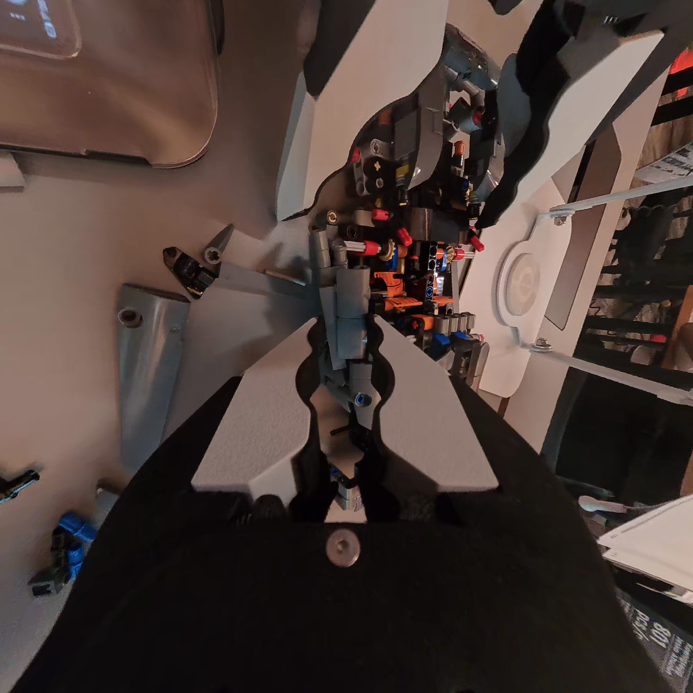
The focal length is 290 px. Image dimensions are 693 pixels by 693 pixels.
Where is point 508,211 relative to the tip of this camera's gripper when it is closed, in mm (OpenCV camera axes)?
(89, -60, 8)

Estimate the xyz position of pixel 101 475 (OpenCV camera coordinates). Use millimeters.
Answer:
(-110, 58, 130)

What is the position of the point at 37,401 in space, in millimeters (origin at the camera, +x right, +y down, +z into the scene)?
(-121, 22, 114)

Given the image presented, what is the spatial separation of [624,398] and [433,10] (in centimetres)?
113.9

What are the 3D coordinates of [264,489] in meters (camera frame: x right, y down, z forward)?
(-0.018, 0.031, 0.063)

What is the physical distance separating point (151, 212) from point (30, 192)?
35 millimetres

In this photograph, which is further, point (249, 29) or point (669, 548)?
point (669, 548)

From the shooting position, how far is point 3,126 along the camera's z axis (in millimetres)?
89

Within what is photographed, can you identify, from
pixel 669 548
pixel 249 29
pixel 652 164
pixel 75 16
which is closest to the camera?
pixel 75 16

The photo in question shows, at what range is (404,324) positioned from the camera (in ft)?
0.526

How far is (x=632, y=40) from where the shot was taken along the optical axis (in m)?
0.091

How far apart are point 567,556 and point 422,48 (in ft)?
0.419

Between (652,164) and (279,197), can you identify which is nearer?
(279,197)

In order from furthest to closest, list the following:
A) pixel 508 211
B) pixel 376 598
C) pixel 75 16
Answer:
pixel 508 211 → pixel 75 16 → pixel 376 598

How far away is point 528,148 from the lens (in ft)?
0.439

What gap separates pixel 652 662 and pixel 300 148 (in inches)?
5.81

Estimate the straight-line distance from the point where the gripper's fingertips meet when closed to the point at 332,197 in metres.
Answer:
0.073

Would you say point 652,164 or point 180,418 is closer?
point 180,418

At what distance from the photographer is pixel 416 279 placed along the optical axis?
0.175m

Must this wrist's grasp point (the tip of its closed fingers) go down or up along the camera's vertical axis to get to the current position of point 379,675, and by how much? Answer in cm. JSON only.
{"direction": "down", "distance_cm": 5.7}

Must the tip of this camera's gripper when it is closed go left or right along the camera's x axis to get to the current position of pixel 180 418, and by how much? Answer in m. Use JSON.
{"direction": "left", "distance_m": 0.083}

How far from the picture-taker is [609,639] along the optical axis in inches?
1.70

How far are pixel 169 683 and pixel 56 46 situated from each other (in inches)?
6.25

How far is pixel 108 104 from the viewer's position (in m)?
0.099

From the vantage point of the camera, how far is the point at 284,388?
0.089 meters

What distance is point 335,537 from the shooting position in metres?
0.051

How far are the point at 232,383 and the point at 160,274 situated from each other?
7.4cm
